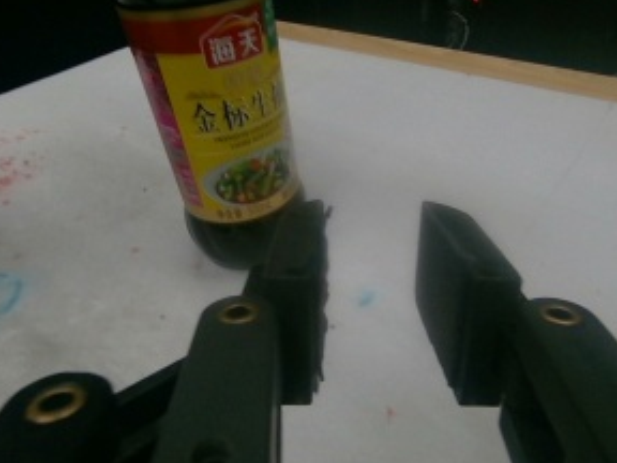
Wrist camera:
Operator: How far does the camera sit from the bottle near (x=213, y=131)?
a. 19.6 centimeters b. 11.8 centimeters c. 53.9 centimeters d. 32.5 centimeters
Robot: a.
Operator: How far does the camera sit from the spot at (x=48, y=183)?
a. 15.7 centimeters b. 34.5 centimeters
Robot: b.
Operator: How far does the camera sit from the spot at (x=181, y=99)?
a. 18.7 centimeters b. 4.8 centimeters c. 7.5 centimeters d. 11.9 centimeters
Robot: a.
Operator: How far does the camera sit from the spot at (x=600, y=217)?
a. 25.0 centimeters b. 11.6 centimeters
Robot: a.
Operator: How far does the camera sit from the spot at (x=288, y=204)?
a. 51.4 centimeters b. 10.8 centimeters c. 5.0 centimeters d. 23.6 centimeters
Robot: d.
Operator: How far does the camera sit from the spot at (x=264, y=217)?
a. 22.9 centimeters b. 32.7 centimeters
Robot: a.
